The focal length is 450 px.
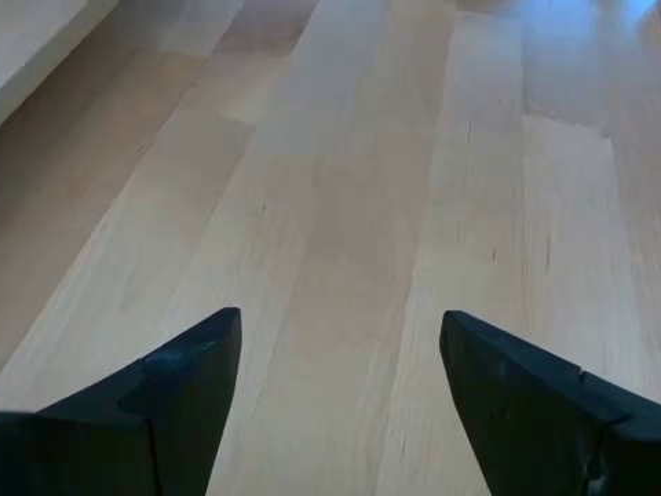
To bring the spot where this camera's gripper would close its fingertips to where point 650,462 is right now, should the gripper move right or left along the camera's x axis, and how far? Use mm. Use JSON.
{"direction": "right", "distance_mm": 35}

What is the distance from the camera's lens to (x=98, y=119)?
0.22 meters

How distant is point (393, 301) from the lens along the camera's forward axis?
0.18 meters

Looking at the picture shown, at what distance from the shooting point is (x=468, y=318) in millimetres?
103

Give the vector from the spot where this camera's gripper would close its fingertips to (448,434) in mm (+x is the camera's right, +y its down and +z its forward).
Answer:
(39, 43, 44)

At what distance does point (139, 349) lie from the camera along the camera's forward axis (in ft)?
0.51

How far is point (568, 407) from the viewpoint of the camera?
0.07 m

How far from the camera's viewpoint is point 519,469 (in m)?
0.07

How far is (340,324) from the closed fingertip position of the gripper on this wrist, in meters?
0.06

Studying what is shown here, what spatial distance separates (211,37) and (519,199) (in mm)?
196

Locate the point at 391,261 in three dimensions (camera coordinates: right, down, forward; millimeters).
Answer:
(25, 6, 190)

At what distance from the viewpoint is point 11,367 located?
0.15 meters

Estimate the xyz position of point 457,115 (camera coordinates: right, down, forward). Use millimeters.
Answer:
(67, -71, 245)

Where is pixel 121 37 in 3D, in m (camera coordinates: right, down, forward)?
(-0.124, -0.125, 0.255)

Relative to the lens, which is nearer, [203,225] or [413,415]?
[413,415]

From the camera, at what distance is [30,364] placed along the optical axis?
5.86 inches

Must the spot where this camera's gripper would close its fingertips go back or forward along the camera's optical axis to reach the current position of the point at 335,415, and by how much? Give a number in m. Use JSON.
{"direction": "forward", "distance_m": 0.043}

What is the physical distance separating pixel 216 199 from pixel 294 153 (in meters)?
0.04

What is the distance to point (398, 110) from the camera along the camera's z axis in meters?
0.24

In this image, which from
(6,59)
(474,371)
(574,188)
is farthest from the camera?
(574,188)

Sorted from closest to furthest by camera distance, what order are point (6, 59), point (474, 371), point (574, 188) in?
point (474, 371)
point (6, 59)
point (574, 188)

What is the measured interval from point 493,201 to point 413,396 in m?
0.10

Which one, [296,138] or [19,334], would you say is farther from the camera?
[296,138]

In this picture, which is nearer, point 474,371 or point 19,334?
point 474,371

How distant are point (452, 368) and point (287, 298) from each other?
0.09 metres

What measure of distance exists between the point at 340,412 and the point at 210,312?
0.06 m

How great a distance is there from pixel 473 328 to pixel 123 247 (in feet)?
0.47
